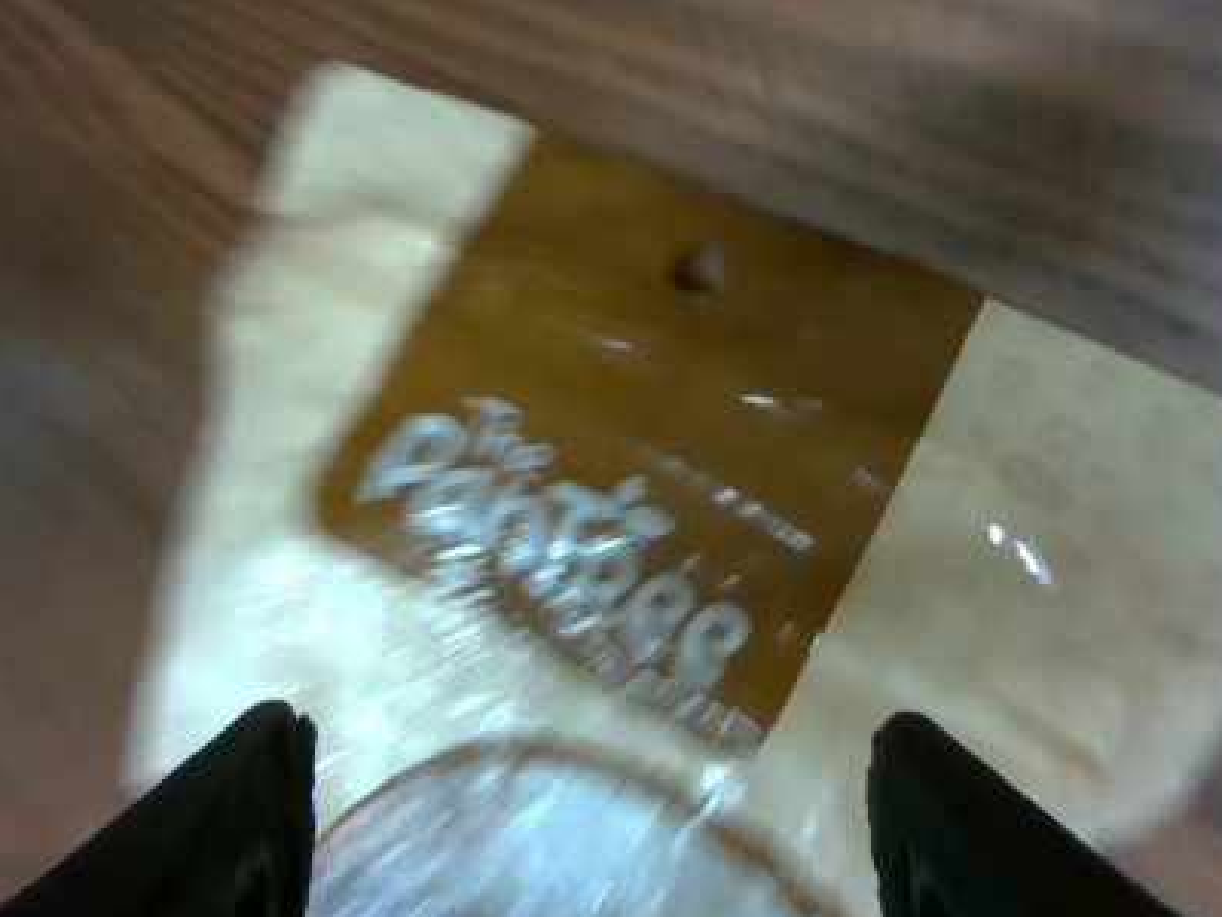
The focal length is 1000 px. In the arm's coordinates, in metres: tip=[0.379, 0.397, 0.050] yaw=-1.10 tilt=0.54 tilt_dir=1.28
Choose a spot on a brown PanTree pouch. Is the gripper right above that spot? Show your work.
Brown PanTree pouch: pixel (621, 460)
Spot straight below the gripper: (712, 664)
Offset right in the image ≈ -0.014 m
Offset up in the image ≈ 0.024 m
Image right, in the arm's axes = (cos(yaw), sin(yaw)) = (cos(-1.10), sin(-1.10)) = (0.454, -0.891)
Image up, in the arm's axes = (-sin(yaw), cos(yaw)) = (0.891, 0.454)
Move = offset right × image right + offset up × image up = -0.014 × (0.454, -0.891) + 0.024 × (0.891, 0.454) = (0.015, 0.023) m
Target = tip + move = (0.379, 0.397) + (0.015, 0.023) = (0.394, 0.420) m
Length of the move = √(0.015² + 0.023²) = 0.027 m
Lined up (within 0.02 m)? 0.027 ≥ 0.02, so no
